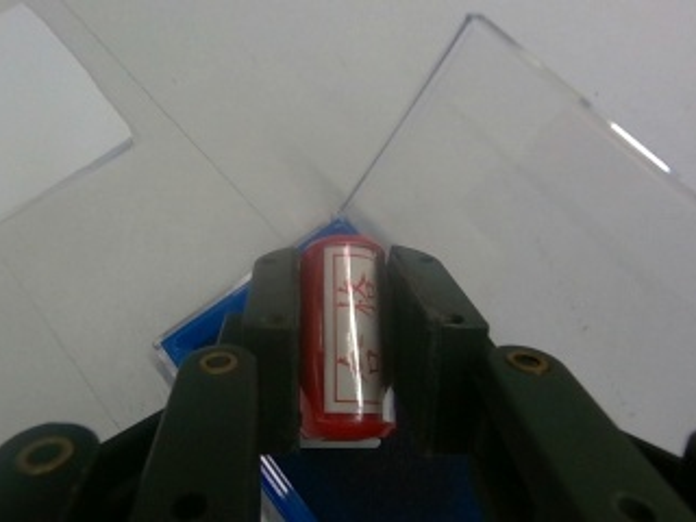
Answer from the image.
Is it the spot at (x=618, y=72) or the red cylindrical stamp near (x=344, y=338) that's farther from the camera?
The spot at (x=618, y=72)
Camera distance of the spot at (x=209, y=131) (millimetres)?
~211 millimetres
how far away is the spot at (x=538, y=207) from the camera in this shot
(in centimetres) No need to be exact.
~22 centimetres
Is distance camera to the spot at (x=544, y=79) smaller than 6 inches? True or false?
False
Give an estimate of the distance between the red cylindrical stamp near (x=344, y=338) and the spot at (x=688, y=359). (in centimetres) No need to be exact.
~19 centimetres
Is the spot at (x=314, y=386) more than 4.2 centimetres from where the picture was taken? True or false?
True
